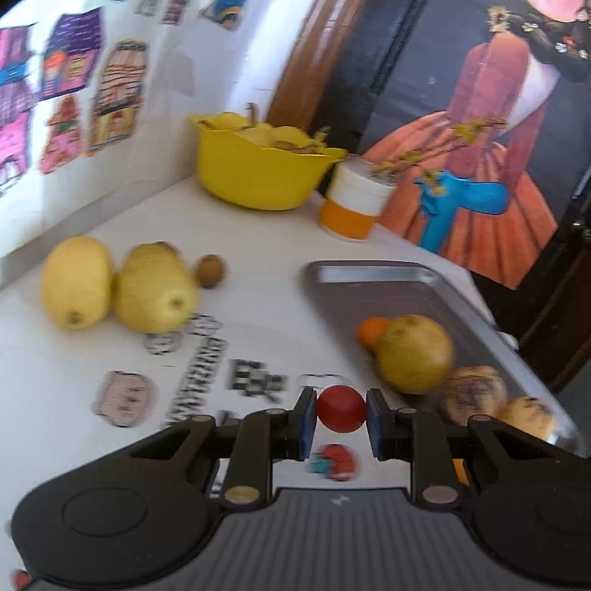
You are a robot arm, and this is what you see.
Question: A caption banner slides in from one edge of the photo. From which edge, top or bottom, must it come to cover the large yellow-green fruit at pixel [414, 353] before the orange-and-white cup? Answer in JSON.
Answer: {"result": "bottom"}

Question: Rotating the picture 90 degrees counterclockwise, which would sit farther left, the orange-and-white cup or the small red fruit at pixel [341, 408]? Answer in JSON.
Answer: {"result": "the orange-and-white cup"}

